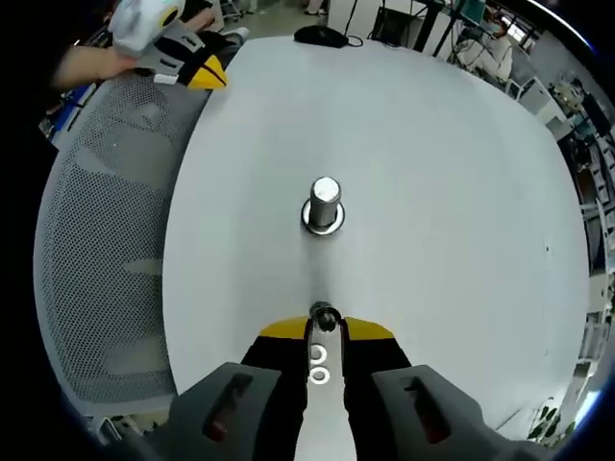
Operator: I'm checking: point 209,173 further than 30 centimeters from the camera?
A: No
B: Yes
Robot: A
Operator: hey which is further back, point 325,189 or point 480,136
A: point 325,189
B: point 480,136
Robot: B
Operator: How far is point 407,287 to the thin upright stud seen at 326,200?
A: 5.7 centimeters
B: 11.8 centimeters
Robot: B
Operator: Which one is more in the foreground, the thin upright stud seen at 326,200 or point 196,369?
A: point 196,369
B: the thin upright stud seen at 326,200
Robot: B
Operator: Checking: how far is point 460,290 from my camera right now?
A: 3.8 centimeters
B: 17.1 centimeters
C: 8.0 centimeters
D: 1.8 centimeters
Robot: B
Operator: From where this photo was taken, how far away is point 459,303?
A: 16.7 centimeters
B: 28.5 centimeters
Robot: A
